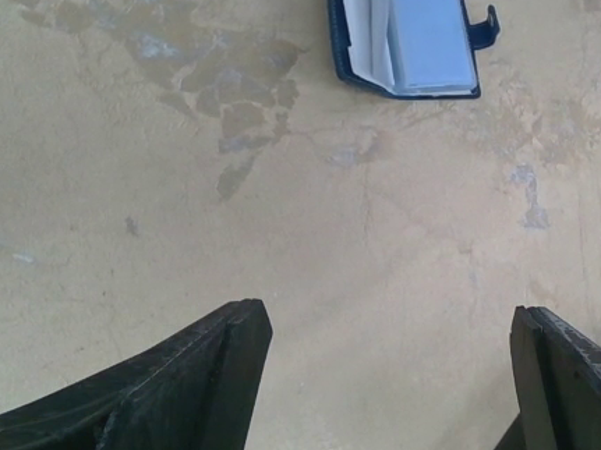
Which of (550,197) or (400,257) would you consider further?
(550,197)

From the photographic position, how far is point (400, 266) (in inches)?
16.43

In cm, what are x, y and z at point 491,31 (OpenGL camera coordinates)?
(14.9, 15.3, -45.2)

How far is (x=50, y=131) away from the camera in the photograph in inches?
13.96

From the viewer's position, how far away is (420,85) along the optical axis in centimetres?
42.3

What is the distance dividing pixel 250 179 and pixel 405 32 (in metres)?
0.156

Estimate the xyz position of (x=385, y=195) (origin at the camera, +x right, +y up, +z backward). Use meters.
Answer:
(0.061, 0.021, -0.421)

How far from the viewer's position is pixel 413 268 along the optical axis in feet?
1.377

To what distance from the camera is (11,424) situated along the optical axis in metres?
0.084

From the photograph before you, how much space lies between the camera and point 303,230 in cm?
39.6

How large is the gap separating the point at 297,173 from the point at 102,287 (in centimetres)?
13.3

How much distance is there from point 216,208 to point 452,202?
0.174 meters

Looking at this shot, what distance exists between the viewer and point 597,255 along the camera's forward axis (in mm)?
486

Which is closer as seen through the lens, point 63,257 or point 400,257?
point 63,257

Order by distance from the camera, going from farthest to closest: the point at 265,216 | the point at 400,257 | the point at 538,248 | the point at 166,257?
the point at 538,248 > the point at 400,257 > the point at 265,216 > the point at 166,257

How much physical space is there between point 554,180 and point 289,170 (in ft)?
0.770

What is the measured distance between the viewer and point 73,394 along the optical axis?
0.095 metres

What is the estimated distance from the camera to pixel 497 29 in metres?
0.449

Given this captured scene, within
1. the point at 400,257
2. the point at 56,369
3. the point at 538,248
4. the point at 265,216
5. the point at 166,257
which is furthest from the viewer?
the point at 538,248

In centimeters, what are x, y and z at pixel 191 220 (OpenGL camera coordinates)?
(-6.2, 0.3, -37.3)

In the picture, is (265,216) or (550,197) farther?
(550,197)

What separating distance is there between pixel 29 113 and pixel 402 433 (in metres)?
0.294

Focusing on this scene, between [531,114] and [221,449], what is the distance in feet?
1.437
